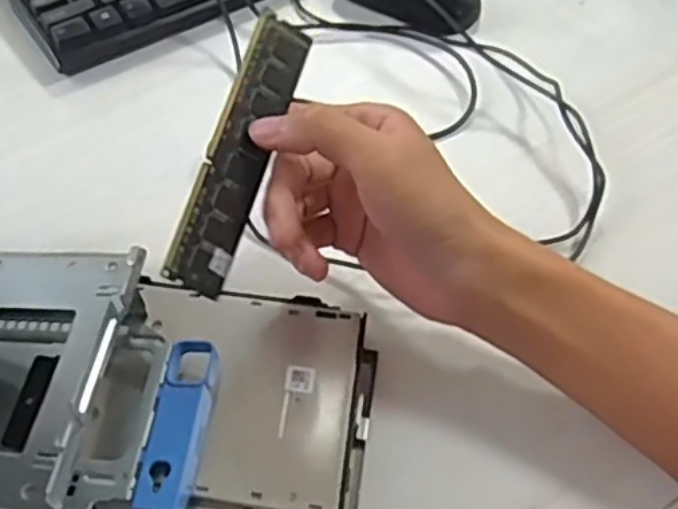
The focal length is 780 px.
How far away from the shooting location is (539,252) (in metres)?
0.358

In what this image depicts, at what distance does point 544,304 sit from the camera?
0.349 m

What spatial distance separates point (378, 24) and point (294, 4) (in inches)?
2.59

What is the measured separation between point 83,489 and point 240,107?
17.8 cm

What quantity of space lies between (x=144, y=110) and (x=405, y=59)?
0.597 feet

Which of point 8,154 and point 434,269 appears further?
point 8,154

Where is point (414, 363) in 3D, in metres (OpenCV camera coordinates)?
(0.036, 0.054, 0.397)

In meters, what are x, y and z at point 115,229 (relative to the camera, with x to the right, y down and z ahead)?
(-0.133, -0.015, 0.453)

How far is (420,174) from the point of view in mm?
340

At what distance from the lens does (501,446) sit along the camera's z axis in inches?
14.79

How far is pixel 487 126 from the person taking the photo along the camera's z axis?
510mm

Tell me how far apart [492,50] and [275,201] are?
0.265m

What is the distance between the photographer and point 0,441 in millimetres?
346

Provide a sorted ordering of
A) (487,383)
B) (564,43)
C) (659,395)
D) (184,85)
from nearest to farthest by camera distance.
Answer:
(659,395)
(487,383)
(184,85)
(564,43)

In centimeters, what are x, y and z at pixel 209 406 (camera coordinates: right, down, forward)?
(-5.9, 6.9, 34.9)

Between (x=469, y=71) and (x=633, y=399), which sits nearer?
(x=633, y=399)

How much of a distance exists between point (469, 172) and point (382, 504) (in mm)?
223

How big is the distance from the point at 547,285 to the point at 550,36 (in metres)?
0.295

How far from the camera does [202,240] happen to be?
1.094 feet

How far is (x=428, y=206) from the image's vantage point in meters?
0.339

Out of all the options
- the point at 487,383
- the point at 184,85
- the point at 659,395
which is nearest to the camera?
the point at 659,395

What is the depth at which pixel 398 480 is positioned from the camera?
0.360 m

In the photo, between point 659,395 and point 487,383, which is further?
point 487,383
